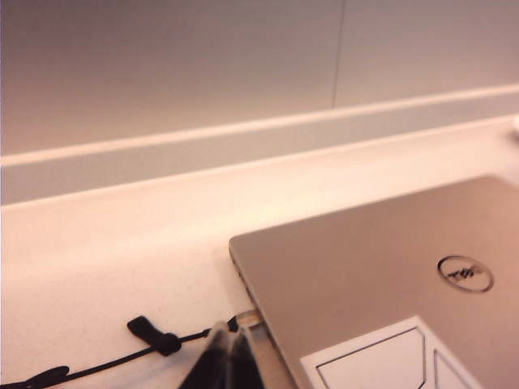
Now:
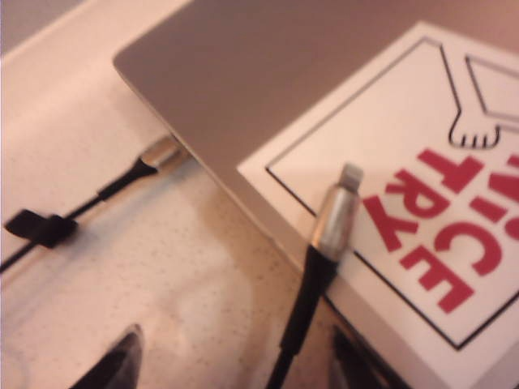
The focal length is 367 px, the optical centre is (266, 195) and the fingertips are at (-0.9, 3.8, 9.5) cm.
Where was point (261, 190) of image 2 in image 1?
[312, 380]
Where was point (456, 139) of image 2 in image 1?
out of view
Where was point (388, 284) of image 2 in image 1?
out of view
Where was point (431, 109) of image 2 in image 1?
[410, 373]
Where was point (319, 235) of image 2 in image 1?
out of view
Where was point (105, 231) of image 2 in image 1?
[194, 355]
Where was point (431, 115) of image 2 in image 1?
[409, 377]
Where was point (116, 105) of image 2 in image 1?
[215, 264]
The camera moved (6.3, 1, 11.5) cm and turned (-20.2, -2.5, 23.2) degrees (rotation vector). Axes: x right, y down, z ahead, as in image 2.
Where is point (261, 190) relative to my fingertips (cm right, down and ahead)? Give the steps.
Same point in image 1: (312, 380)
Lens distortion: small
With the camera's turn undone = (312, 380) rotated by (20.2, 2.5, -23.2) degrees = (362, 209)
Shift in x = 362 − 261 = 101 px
Pixels from centre = 362 − 266 = 96 px
Depth = (focal length × move right − pixels from centre × move ahead) / shift = (367 × 6.3 − 96 × 11.5) / 101 = (2312.1 − 1104) / 101 = 1208.1 / 101 = 12.0 cm
Right of the camera = (x − centre x) × depth / focal length = (261 − 266) × 12.0 / 367 = -0.2 cm
Down from the camera = (y − centre y) × depth / focal length = (190 − 195) × 12.0 / 367 = -0.2 cm
From the fingertips = (right, down, depth) − fingertips = (-0.2, -0.2, 12.0) − (-0.9, 3.8, 9.5) = (0.7, -4.0, 2.5) cm
Between the fingers? no
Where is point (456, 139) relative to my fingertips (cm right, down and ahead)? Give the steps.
Same point in image 1: out of view, so can't triangulate
Depth ≈ 10.8 cm
Right of the camera = (x − centre x) × depth / focal length = (456 − 266) × 10.8 / 367 = 5.6 cm
Down from the camera = (y − centre y) × depth / focal length = (139 − 195) × 10.8 / 367 = -1.6 cm
From the fingertips = (right, down, depth) − fingertips = (5.6, -1.6, 10.8) − (-0.9, 3.8, 9.5) = (6.5, -5.4, 1.3) cm
Between the fingers? no
